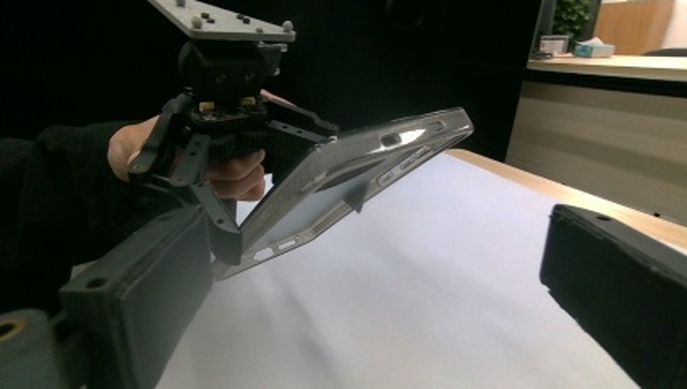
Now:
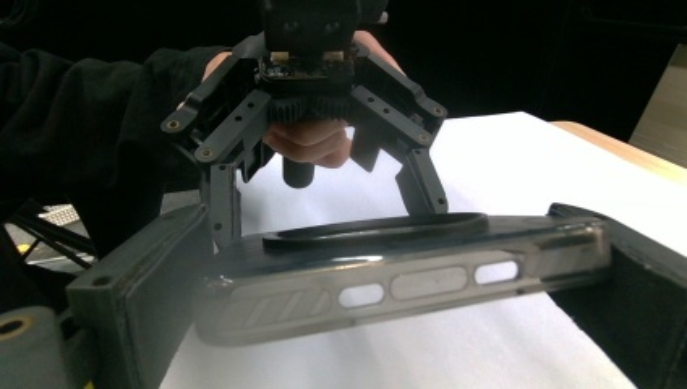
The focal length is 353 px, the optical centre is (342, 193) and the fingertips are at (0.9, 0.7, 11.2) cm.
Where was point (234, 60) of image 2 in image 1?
[168, 115]
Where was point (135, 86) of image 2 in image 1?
[27, 165]
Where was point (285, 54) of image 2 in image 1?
[212, 103]
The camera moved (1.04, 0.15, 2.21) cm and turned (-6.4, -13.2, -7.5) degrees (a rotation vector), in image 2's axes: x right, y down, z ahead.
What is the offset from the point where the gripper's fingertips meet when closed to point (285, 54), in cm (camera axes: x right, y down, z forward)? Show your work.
In image 1: (212, 103)
Lens distortion: small
With the camera's turn undone = (212, 103) rotated by (6.4, 13.2, 7.5) degrees = (310, 55)
Shift in x = 310 − 285 = 25 px
Pixels from centre = 310 − 342 = -32 px
Depth = (focal length × move right − pixels from centre × move ahead) / shift = (353 × 1.04 − (-32) × 2.21) / 25 = (367.12 − (-70.72)) / 25 = 437.84 / 25 = 17.5 cm
Right of the camera = (x − centre x) × depth / focal length = (285 − 342) × 17.5 / 353 = -2.8 cm
Down from the camera = (y − centre y) × depth / focal length = (54 − 193) × 17.5 / 353 = -6.9 cm
Offset = (right, down, depth) − fingertips = (-2.8, -6.9, 17.5) − (0.9, 0.7, 11.2) = (-3.7, -7.6, 6.3) cm
Between the fingers? no
